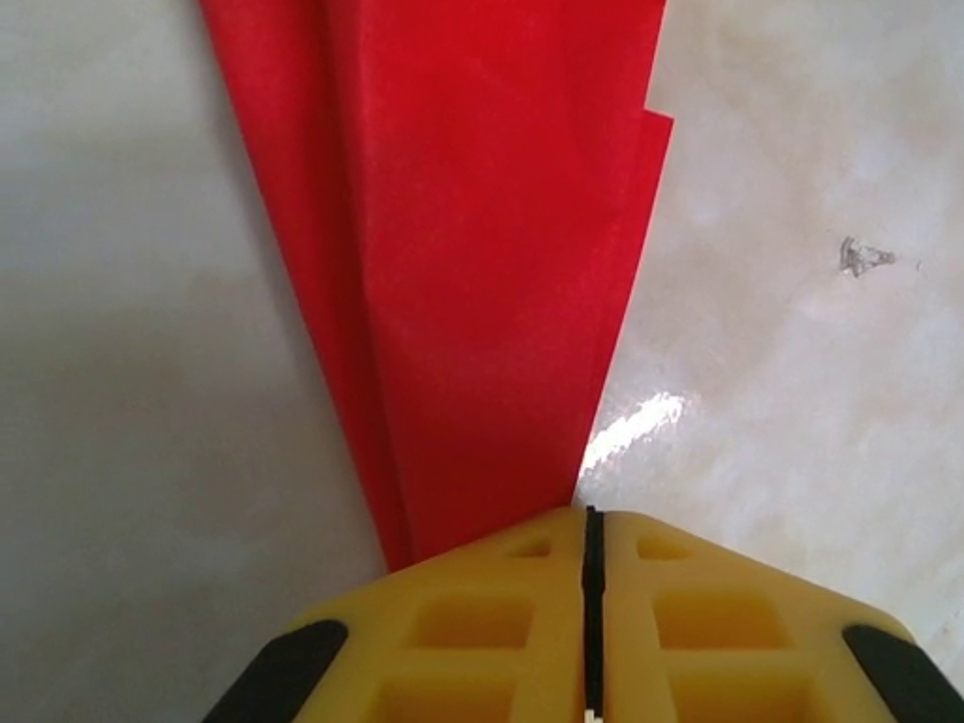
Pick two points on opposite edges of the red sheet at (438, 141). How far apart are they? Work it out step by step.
Real span ≈ 4.8 cm
Opposite edges: (264, 197), (647, 75)
Apparent span = √((647 - 264)² + (197 - 75)²) = 402 px
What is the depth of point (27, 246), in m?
0.07
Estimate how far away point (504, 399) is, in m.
0.09
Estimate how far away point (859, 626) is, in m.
0.06
